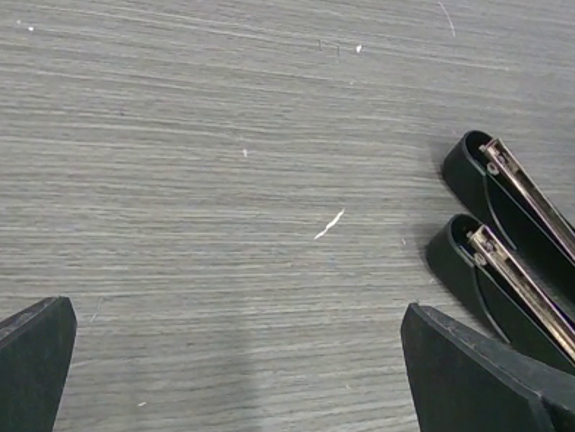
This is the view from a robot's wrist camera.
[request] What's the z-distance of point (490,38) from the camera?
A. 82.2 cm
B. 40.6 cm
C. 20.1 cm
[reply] B. 40.6 cm
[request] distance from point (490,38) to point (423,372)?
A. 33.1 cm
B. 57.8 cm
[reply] A. 33.1 cm
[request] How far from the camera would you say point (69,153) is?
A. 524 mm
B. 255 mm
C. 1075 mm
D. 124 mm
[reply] B. 255 mm
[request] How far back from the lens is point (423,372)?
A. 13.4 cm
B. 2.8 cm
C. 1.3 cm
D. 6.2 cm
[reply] A. 13.4 cm
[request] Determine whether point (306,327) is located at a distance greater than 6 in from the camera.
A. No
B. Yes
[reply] B. Yes
